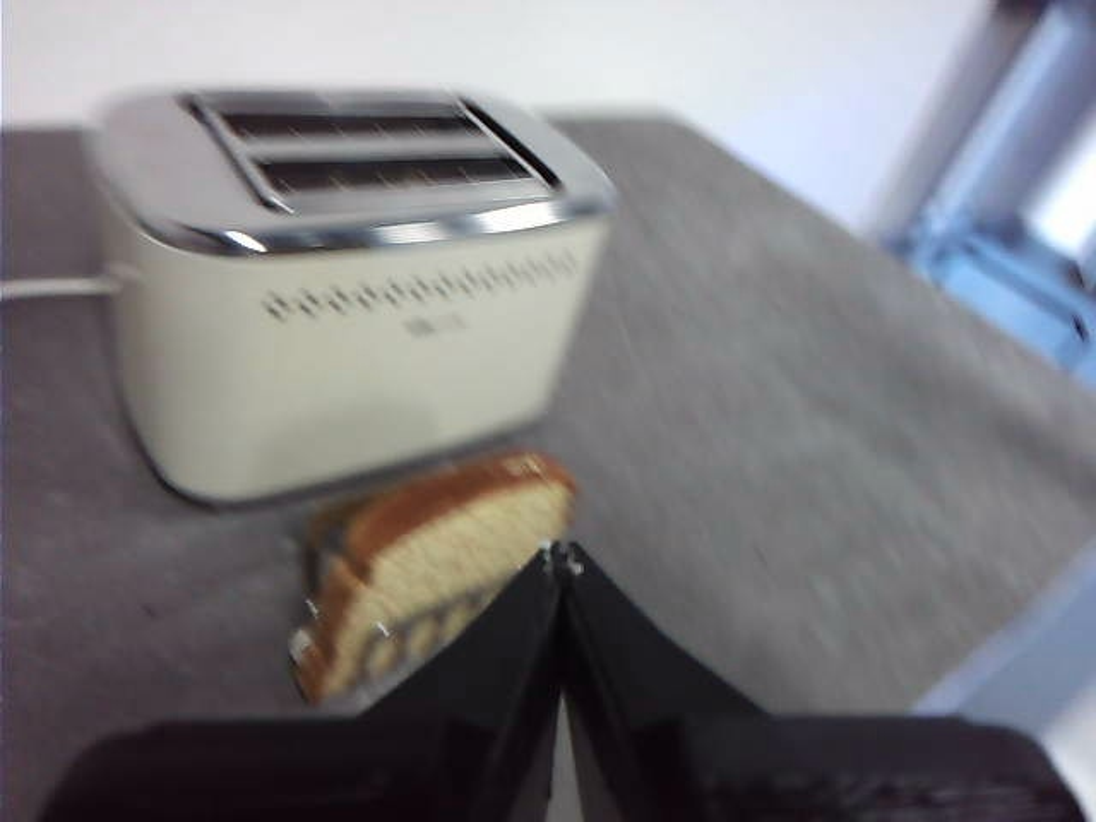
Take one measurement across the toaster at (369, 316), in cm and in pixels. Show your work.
Physical size ≈ 21.2 cm
Edges: (342, 91), (388, 465)
Apparent size = √((388 - 342)² + (465 - 91)²) = 377 px
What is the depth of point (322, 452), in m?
0.414
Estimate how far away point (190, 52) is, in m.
0.722
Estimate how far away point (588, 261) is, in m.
0.440
